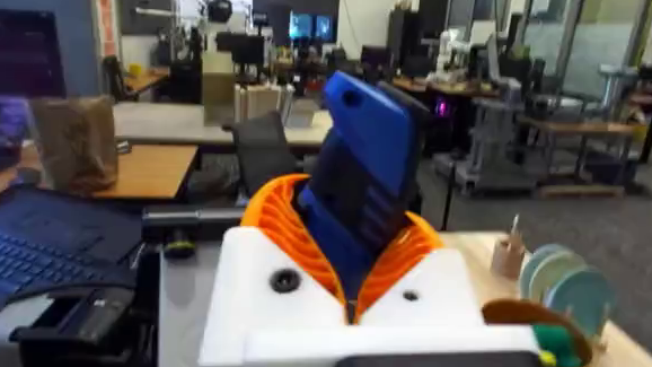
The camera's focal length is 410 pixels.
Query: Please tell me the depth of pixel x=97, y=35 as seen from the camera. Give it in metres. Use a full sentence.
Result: The camera sees pixel x=97, y=35 at a depth of 2.62 meters.
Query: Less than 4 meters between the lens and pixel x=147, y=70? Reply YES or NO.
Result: NO
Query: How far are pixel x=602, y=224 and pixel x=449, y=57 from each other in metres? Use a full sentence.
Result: Going straight from pixel x=602, y=224 to pixel x=449, y=57 covers 2.50 meters.
